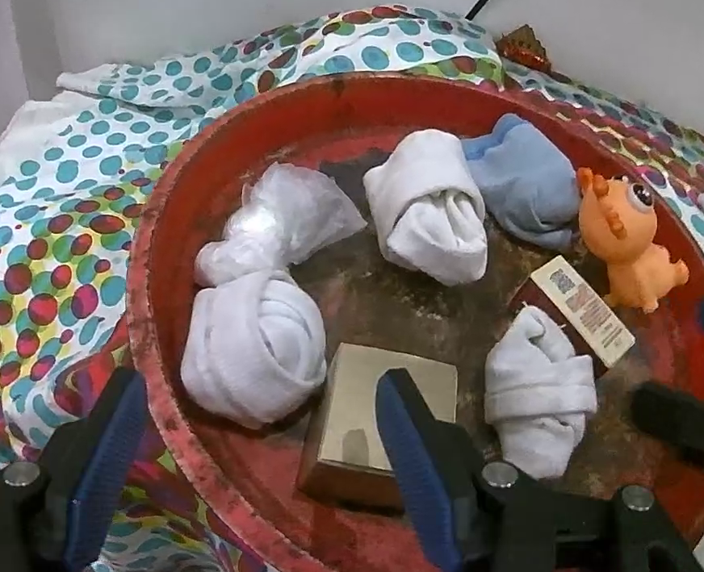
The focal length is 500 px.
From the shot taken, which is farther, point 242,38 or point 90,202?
point 242,38

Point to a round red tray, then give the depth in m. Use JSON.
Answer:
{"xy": [152, 244], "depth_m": 0.191}

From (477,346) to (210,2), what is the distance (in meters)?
0.522

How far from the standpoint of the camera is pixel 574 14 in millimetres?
425

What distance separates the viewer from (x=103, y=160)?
1.443ft

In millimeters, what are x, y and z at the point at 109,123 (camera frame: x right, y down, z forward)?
(-286, -194, 517)

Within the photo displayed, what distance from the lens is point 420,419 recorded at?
100 millimetres

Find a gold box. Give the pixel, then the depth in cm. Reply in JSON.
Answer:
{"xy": [352, 396], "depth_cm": 15.9}

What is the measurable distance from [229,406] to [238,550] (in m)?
0.074

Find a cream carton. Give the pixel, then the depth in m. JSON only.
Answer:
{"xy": [584, 312], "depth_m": 0.221}

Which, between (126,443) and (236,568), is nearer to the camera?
(126,443)

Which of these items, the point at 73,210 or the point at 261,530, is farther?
the point at 73,210

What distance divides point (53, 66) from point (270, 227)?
2.323 ft

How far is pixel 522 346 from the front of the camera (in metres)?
0.200

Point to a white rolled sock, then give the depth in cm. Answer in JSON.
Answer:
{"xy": [539, 397], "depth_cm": 18.6}

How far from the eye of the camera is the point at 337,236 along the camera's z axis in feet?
0.733

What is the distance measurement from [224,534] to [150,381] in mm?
79

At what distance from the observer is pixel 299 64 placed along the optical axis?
1.266ft

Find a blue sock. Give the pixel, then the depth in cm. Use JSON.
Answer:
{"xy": [523, 179], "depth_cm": 27.2}

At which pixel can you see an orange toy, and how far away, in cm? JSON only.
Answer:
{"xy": [632, 244], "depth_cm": 22.9}

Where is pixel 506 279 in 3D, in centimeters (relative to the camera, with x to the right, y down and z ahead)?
(8.6, -0.2, 26.6)

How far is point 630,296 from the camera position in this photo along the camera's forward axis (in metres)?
0.245

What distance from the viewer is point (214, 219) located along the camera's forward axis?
0.826ft
